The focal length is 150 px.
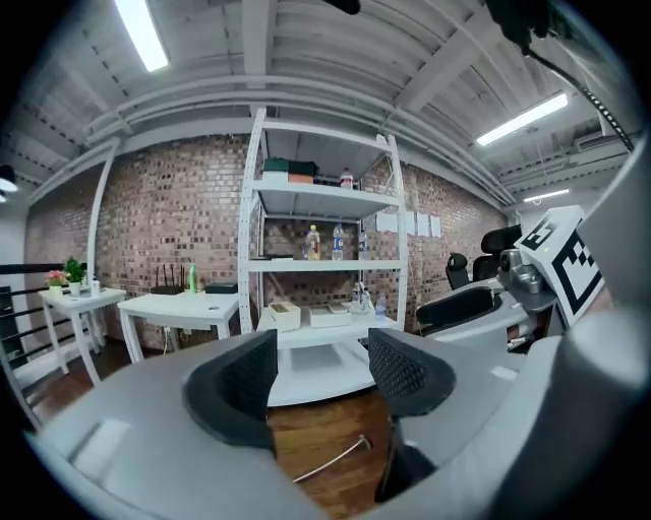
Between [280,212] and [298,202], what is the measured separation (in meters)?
0.356

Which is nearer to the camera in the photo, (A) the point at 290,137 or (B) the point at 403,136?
(A) the point at 290,137

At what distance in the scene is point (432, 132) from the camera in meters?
1.290

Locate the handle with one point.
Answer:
(346, 451)

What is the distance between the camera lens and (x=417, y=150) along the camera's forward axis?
175.2 cm

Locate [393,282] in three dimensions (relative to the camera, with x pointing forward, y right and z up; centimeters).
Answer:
(163.8, 78.1, -30.3)

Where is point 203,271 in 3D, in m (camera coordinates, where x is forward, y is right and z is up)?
(1.153, -1.066, -0.138)

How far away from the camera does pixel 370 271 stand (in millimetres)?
1566

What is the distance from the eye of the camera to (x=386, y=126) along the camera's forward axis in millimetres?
1375

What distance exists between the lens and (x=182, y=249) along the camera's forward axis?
109.9cm

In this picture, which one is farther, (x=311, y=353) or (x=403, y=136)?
(x=403, y=136)

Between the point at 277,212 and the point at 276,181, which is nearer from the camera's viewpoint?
the point at 276,181

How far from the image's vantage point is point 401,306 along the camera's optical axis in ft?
3.056

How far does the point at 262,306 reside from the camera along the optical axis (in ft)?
4.034

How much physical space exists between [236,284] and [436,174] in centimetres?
301.1

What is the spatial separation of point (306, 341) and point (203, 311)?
1.945 feet

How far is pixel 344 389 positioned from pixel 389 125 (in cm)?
251.0

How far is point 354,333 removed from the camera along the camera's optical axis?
826mm
